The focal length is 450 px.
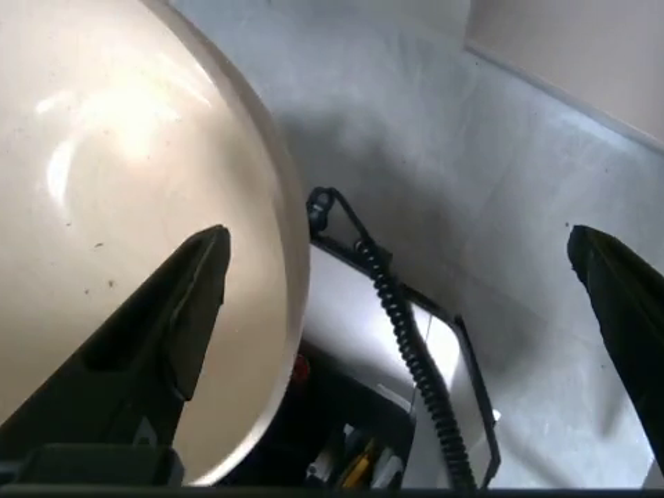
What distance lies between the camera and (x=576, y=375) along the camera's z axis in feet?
2.042

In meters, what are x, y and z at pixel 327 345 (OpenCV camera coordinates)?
(-0.004, 0.095, 0.453)

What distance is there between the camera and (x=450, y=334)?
0.421m

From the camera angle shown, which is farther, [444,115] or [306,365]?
[444,115]

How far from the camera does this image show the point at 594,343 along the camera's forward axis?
24.26 inches

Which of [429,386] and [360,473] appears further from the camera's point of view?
[360,473]

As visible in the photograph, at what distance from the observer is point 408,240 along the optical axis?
65.8 cm

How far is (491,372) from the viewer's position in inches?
25.58

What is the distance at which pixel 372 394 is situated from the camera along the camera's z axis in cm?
45.8

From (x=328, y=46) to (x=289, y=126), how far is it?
12.6cm

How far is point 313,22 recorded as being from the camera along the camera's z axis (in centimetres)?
64.9

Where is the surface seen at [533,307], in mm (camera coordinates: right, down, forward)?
(287, 84, 627)

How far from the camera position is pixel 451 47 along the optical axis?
61.0cm

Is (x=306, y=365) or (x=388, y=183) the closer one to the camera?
(x=306, y=365)

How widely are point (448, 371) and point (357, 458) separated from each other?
0.223 metres

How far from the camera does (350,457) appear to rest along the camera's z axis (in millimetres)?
560

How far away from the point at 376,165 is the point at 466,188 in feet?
0.435

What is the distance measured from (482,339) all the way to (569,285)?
14.5cm

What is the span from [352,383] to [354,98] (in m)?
0.399

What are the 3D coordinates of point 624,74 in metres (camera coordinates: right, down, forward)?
(0.317, -0.190, 0.466)

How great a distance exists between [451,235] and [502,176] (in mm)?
109
